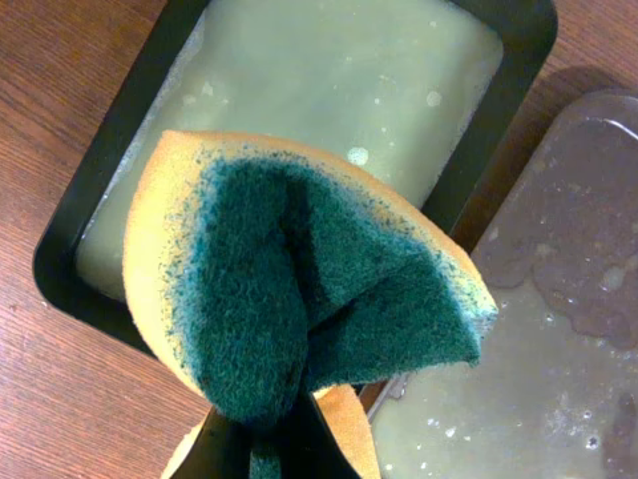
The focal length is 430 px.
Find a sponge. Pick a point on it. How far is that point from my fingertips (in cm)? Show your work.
Where the fingertips would meet: pixel (264, 393), depth ≈ 9.5 cm
Sponge: pixel (302, 286), depth ≈ 8.3 cm
Forward = object depth − fingertip depth = 8.3 − 9.5 = -1.2 cm
Right of the fingertips ≈ 0.7 cm
Down from the fingertips ≈ -2.5 cm
Total distance = √(forward² + right² + down²) = √((-1.2)² + 0.7² + (-2.5)²) = 2.9 cm
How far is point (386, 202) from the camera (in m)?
0.078
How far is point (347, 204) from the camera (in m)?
0.078
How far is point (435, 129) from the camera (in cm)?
26.5
